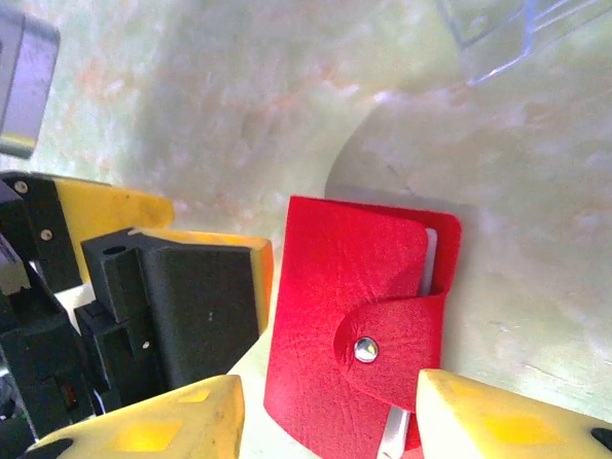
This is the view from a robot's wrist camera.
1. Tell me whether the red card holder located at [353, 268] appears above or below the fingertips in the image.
above
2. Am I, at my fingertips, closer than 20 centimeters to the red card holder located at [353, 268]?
yes
